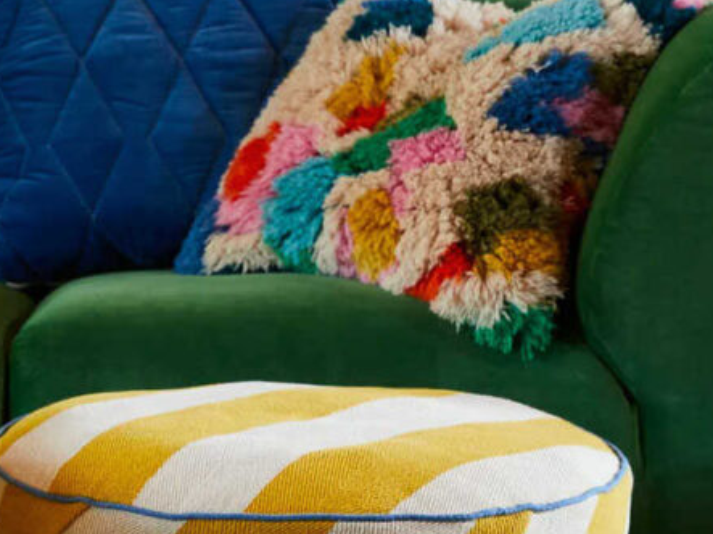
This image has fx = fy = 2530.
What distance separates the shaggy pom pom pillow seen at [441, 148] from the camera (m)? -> 3.082 meters
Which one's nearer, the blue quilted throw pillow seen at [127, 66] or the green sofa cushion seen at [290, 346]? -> the green sofa cushion
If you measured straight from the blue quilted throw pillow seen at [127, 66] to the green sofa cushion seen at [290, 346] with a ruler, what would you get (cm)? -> 67.3 centimeters
